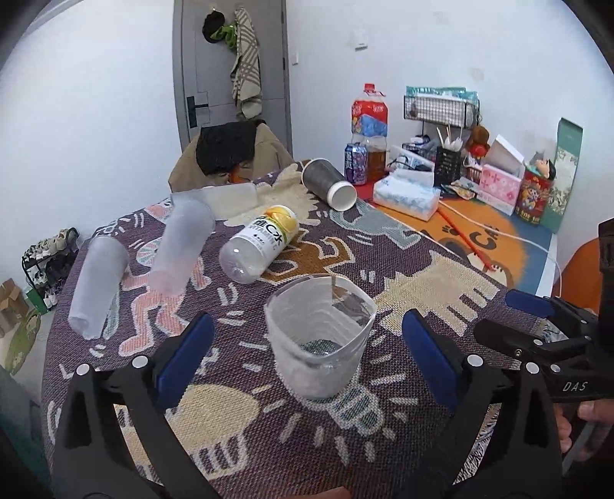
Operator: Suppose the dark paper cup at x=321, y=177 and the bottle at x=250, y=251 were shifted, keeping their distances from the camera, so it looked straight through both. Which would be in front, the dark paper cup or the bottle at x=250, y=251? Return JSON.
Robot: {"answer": "the bottle"}
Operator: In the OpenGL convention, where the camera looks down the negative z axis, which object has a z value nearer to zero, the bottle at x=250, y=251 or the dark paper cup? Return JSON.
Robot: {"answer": "the bottle"}
